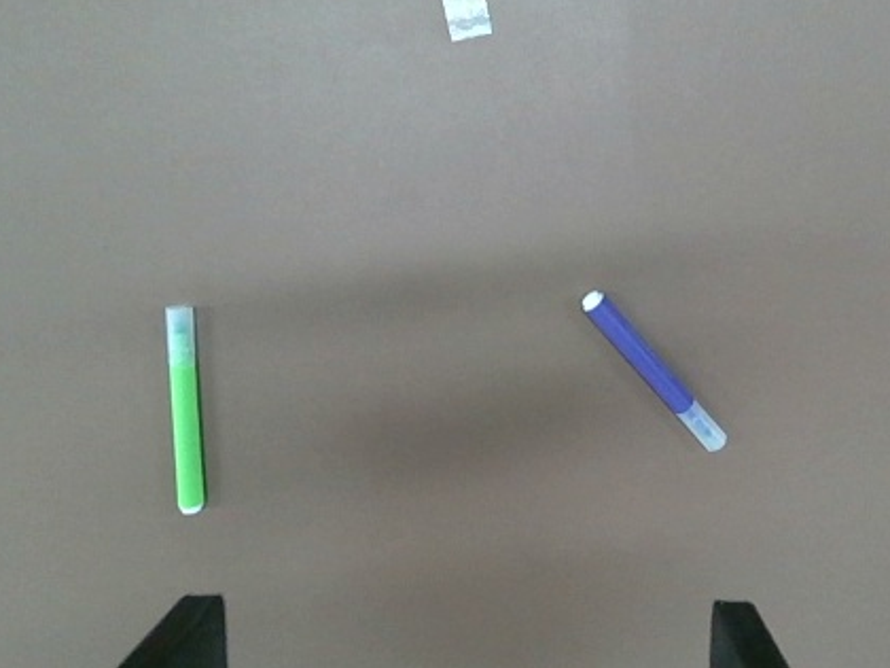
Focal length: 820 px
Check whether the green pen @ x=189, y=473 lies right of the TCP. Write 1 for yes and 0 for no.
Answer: 0
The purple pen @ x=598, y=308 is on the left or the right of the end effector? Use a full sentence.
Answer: To reach the purple pen @ x=598, y=308, the hand has to go right.
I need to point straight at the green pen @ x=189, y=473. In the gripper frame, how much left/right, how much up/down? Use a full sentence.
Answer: To line the gripper up with the green pen @ x=189, y=473 in its own frame, it should move 199mm left and 72mm down.
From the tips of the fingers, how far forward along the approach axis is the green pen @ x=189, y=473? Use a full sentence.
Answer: The approach-axis offset between the TCP and the green pen @ x=189, y=473 is 342mm.
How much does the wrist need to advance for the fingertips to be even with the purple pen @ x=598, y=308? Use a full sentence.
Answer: The remaining forward travel before the fingers are even with the purple pen @ x=598, y=308 is 344mm.
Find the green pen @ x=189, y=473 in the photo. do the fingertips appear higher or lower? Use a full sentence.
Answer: In the photo, the fingertips appear lower than the green pen @ x=189, y=473.
